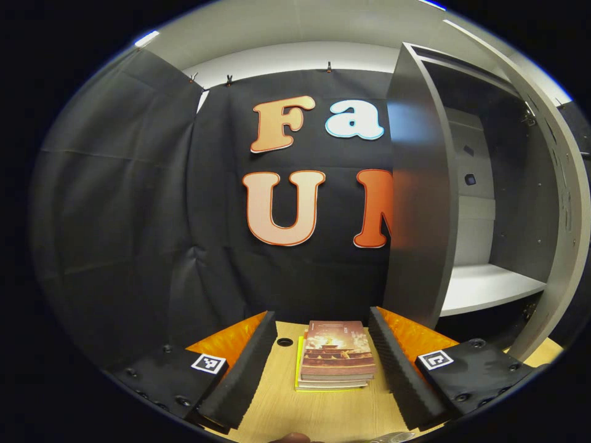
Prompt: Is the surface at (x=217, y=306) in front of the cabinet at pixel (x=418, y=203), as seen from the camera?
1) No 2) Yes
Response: 1

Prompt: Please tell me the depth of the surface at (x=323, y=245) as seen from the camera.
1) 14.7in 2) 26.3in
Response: 2

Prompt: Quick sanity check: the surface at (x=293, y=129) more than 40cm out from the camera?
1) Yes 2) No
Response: 1

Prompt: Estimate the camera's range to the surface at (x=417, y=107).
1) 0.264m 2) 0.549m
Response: 1

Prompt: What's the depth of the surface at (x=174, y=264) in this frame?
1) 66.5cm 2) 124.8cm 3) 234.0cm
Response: 1

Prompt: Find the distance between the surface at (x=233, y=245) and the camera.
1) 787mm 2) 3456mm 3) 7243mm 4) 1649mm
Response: 1

